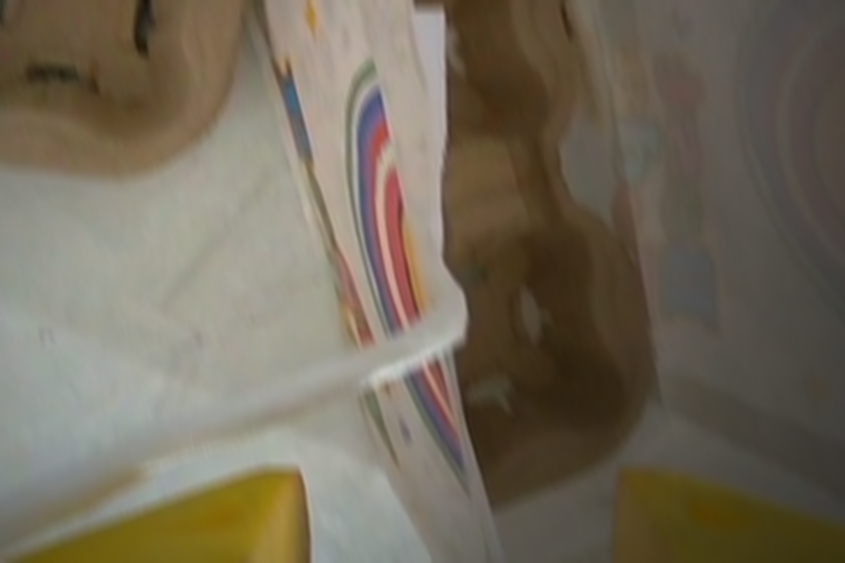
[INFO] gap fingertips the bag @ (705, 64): 208mm
